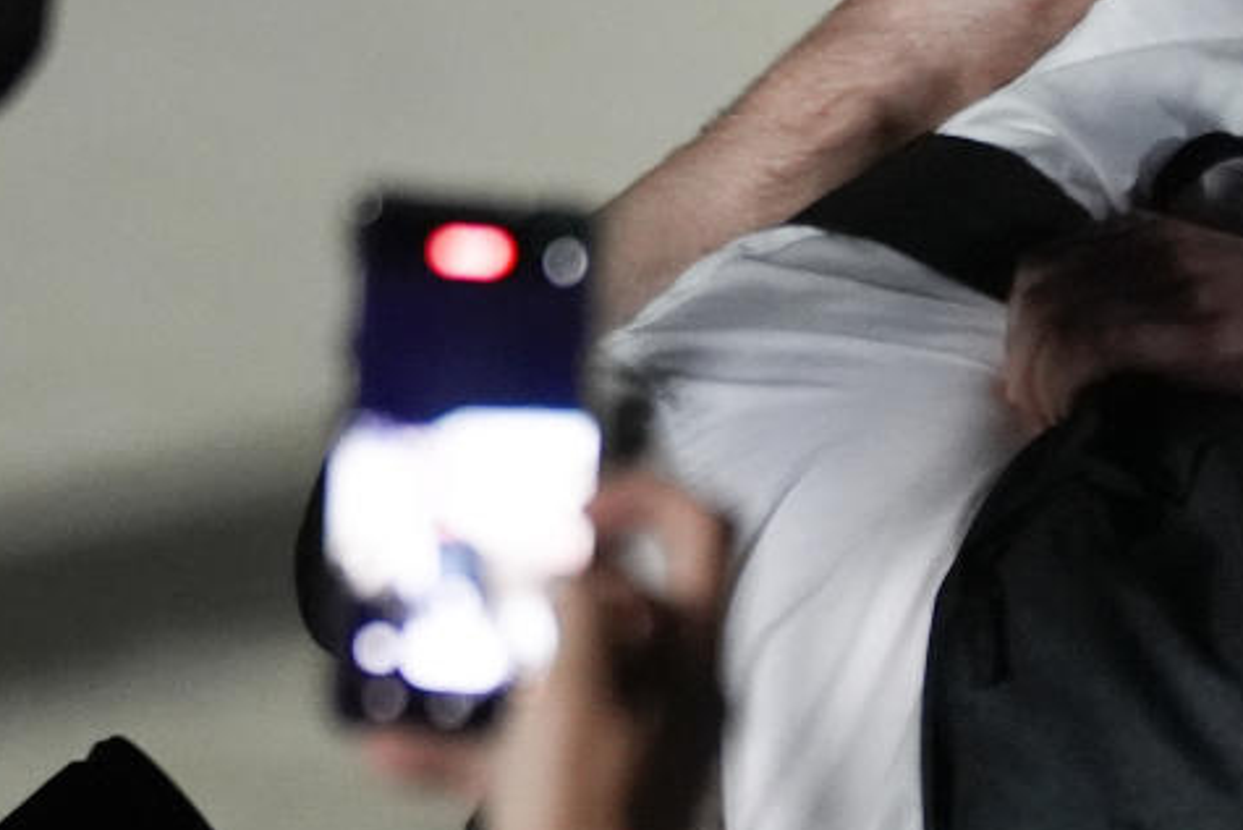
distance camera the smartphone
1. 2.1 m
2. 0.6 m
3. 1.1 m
1. 2.1 m
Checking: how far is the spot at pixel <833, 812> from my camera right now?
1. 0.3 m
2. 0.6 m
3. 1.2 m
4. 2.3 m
4. 2.3 m
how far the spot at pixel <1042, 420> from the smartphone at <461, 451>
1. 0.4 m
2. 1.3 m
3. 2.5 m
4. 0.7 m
1. 0.4 m
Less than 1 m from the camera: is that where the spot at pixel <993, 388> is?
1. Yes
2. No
2. No
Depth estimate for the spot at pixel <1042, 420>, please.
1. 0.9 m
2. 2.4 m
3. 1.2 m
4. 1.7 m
2. 2.4 m
